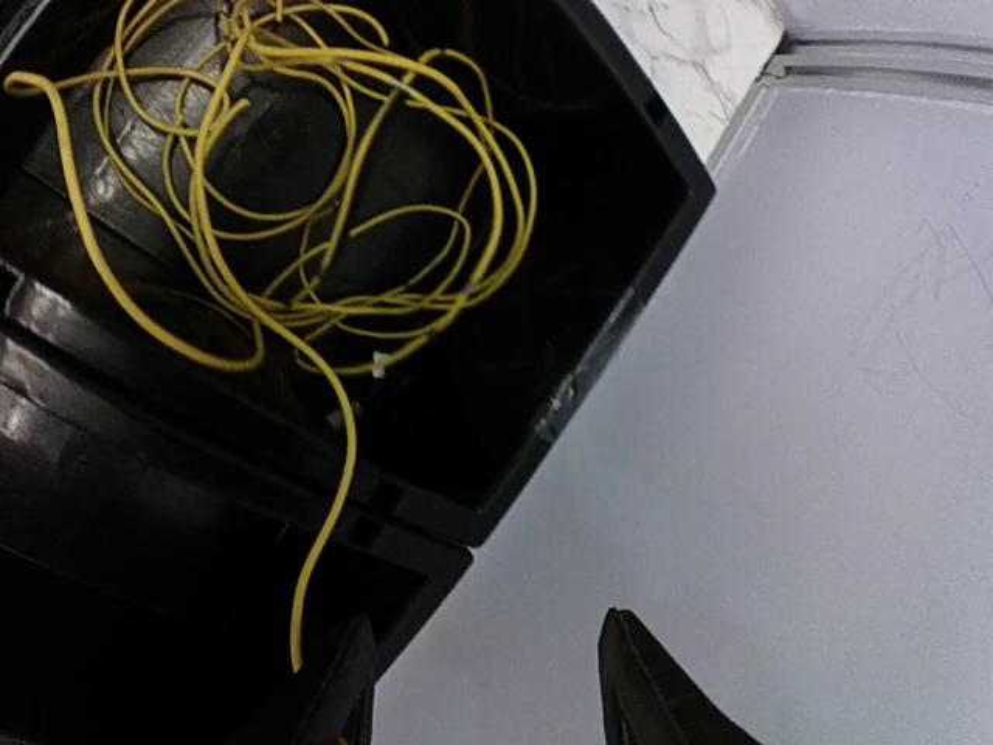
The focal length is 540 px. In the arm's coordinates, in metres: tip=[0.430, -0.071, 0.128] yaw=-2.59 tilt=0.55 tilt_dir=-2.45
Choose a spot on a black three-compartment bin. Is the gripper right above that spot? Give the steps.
Black three-compartment bin: at (197, 466)
Where the gripper would land: (412, 543)
Offset right in the picture ≈ -0.041 m
Offset up in the picture ≈ 0.034 m
Picture right, in the arm's axes = (cos(yaw), sin(yaw)) = (cos(-2.59), sin(-2.59)) = (-0.852, -0.524)
Picture up, in the arm's axes = (-sin(yaw), cos(yaw)) = (0.524, -0.852)
Move = offset right × picture right + offset up × picture up = -0.041 × (-0.852, -0.524) + 0.034 × (0.524, -0.852) = (0.053, -0.007) m
New position = tip + move = (0.430, -0.071) + (0.053, -0.007) = (0.483, -0.078) m
Length of the move = √(0.053² + (-0.007)²) = 0.053 m
Lined up (within 0.02 m)? 0.053 ≥ 0.02, so no
